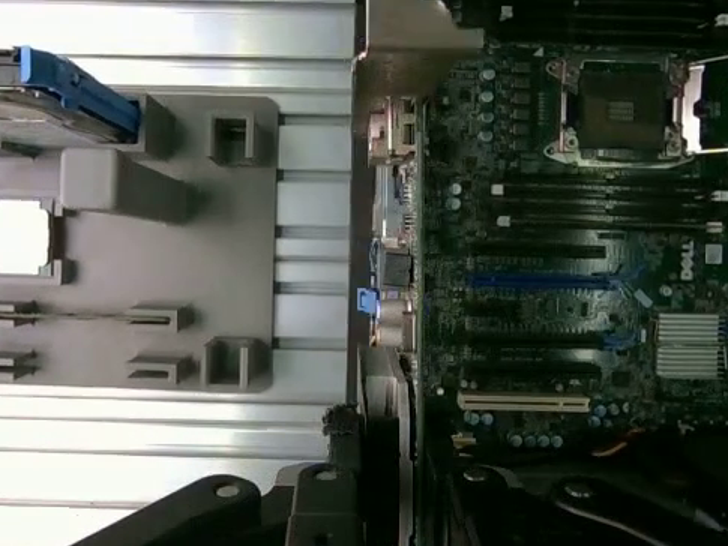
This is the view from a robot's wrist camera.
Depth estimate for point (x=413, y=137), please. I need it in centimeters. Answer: 14.2 cm from the camera.
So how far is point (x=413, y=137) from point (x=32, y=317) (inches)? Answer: The distance is about 14.0 in.
